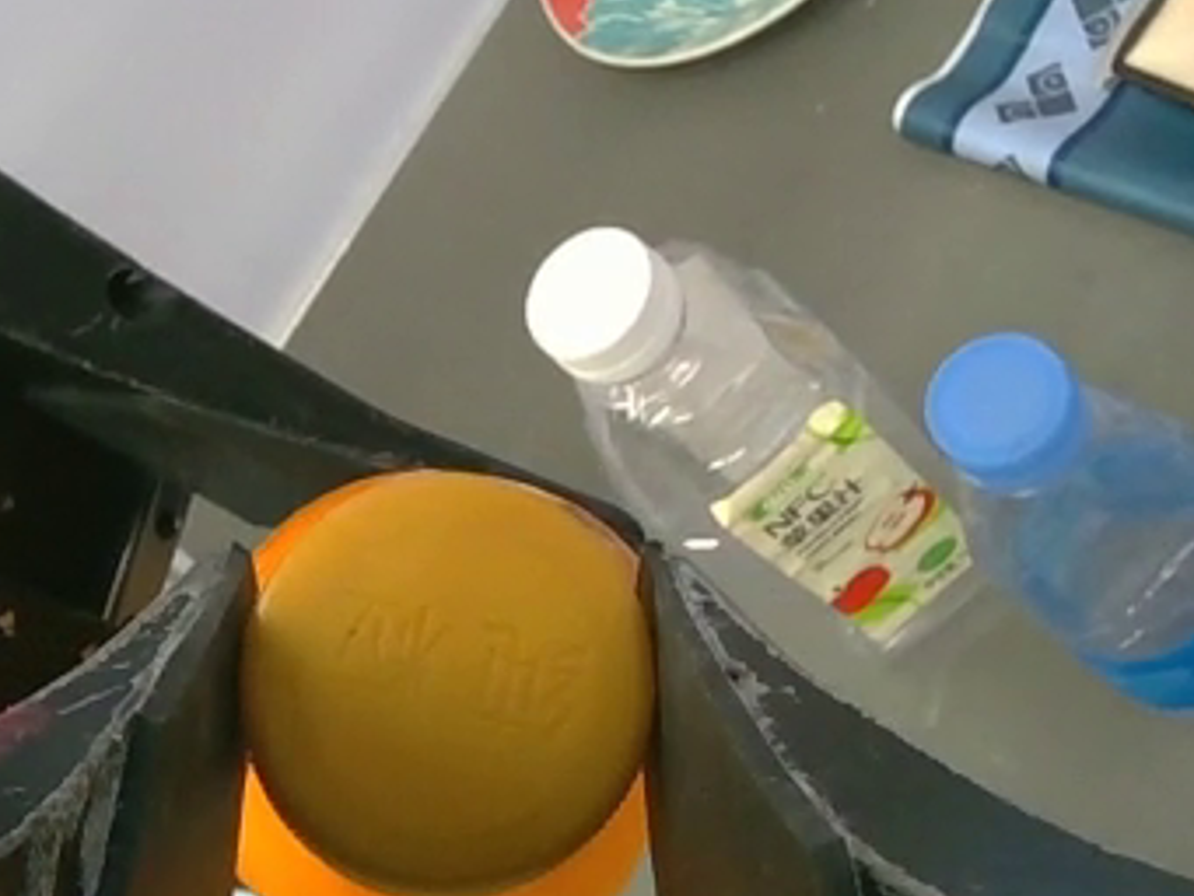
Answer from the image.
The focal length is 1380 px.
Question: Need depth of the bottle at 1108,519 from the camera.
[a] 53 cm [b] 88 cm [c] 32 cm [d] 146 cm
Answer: [c]

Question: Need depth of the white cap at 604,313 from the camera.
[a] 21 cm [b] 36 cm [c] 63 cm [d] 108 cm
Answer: [b]

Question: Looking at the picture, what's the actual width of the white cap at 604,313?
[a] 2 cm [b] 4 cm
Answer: [b]

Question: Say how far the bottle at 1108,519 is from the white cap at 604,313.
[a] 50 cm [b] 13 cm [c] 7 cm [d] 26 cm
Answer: [b]

